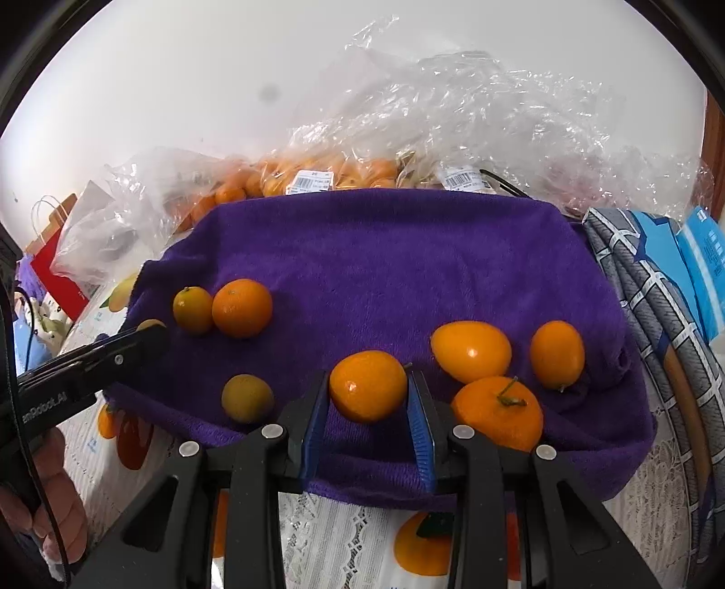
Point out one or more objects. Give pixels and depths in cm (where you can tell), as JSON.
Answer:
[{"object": "purple towel", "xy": [385, 254], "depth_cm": 21.4}, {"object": "red paper bag", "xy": [46, 275]}, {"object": "orange kumquat", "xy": [368, 385], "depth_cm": 10.4}]

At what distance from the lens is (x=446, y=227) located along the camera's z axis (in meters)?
0.219

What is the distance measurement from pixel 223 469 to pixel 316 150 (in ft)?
1.118

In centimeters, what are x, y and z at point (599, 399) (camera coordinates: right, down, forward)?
(12.5, 4.9, 10.6)

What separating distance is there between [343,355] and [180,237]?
0.288 meters

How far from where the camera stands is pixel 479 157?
0.791ft

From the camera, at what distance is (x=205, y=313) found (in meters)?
0.167

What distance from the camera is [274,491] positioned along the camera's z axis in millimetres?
59

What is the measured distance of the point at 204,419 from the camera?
5.32 inches

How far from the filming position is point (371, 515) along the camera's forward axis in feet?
0.335

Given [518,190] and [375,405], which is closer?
[375,405]

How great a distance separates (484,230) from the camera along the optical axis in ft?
0.683

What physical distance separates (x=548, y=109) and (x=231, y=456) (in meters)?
0.401

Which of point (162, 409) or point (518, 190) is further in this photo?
point (518, 190)

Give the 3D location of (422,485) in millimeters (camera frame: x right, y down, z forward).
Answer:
(19, 62, 82)

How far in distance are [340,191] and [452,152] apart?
0.128 meters

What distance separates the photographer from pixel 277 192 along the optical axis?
0.977 feet

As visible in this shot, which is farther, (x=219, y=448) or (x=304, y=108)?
(x=304, y=108)
